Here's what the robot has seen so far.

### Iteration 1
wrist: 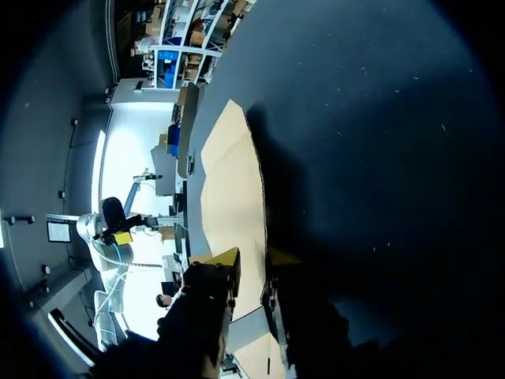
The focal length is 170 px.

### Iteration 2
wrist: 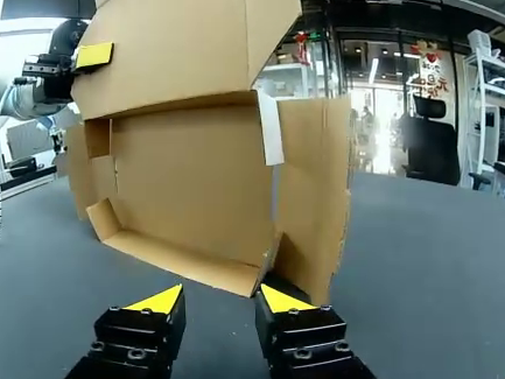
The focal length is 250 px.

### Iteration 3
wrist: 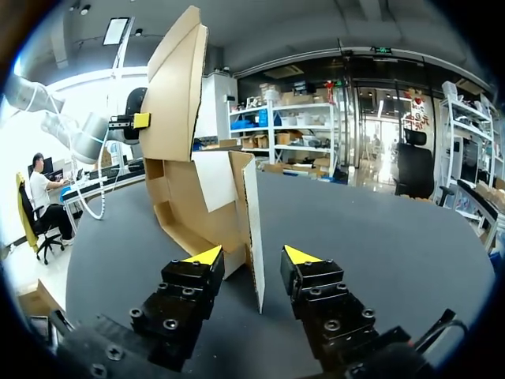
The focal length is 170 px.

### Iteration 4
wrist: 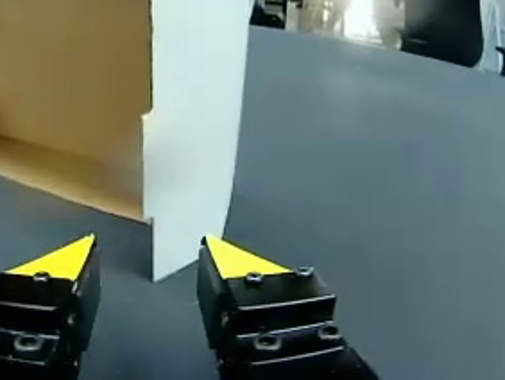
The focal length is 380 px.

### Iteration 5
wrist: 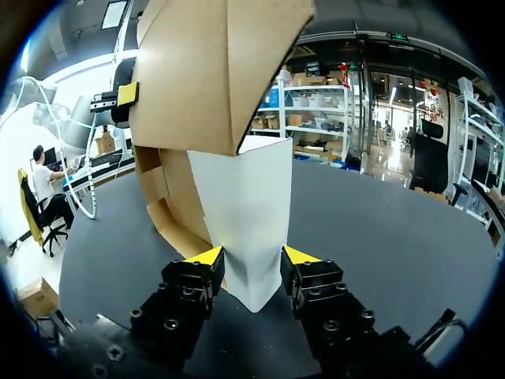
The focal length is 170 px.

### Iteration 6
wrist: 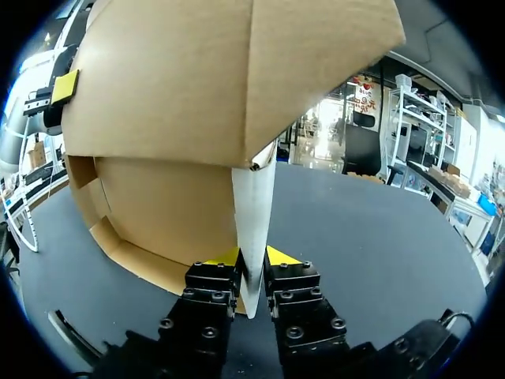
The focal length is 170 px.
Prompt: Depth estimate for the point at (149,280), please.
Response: 13.0 cm.

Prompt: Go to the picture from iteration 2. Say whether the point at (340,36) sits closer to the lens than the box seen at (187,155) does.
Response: No.

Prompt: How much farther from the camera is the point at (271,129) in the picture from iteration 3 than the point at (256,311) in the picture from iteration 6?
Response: 280.9 cm.

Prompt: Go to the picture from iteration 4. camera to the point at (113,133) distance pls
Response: 20.3 cm.

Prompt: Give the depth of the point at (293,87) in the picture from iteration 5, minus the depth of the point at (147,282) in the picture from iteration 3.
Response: 218.7 cm.

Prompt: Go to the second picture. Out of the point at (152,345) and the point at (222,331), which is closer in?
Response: The point at (152,345).

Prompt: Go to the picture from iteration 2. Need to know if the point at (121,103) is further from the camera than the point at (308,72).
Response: No.

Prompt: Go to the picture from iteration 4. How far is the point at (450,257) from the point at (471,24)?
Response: 179.1 cm.

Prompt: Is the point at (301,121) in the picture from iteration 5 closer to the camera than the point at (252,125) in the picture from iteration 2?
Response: No.

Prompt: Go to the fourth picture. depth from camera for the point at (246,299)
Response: 8.6 cm.

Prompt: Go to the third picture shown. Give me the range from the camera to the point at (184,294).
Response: 6.1 cm.

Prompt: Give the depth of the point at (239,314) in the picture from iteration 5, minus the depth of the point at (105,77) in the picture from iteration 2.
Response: -6.4 cm.

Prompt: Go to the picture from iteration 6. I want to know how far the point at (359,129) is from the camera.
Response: 139.6 cm.

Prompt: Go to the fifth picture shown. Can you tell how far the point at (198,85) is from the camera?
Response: 6.9 cm.

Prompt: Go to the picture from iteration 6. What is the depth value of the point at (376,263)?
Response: 15.2 cm.

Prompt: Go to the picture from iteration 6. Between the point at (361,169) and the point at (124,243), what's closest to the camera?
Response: The point at (124,243).

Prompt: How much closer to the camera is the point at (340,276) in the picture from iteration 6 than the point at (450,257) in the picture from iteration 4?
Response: 4.7 cm.

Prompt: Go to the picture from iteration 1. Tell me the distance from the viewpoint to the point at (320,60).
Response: 7.3 cm.

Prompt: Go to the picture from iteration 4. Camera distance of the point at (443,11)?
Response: 145.8 cm.

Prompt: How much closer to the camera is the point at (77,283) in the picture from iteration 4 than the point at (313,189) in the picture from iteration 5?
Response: 25.4 cm.

